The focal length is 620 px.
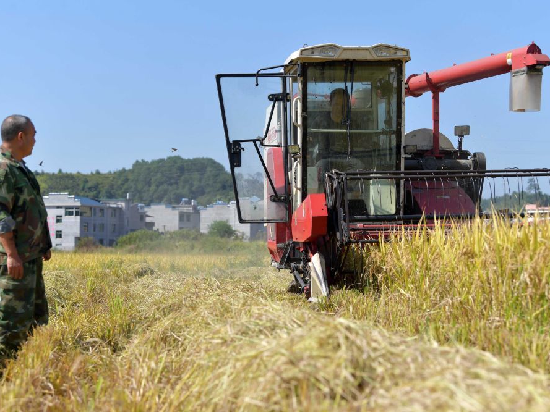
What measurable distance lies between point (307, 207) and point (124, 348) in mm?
2380

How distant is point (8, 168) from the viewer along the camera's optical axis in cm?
444

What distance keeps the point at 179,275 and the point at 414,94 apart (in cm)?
481

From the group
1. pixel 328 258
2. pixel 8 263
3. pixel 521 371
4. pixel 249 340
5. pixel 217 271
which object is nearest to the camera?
pixel 521 371

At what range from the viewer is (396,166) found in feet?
24.3

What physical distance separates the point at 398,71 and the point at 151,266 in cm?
867

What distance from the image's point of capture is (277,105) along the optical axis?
743 cm

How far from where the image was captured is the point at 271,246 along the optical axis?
330 inches

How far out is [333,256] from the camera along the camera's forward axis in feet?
20.8

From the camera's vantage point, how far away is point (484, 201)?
748cm

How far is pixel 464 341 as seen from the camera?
11.9 ft

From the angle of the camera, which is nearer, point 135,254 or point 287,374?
point 287,374

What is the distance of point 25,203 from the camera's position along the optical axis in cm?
454

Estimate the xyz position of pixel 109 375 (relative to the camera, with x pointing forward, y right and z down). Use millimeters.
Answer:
(3651, -965, 994)

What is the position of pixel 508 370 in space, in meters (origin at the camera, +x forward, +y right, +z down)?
(2.39, 0.89, 0.63)

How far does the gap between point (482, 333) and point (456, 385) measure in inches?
55.7

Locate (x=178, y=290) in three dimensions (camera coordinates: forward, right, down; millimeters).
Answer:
(5915, -914, 803)

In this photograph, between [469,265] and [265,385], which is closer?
[265,385]

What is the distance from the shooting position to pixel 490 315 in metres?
3.98

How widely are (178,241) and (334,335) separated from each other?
3479cm

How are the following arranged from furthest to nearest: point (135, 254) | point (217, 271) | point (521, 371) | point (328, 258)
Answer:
point (135, 254), point (217, 271), point (328, 258), point (521, 371)

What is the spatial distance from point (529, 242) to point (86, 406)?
115 inches

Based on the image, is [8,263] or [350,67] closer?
[8,263]
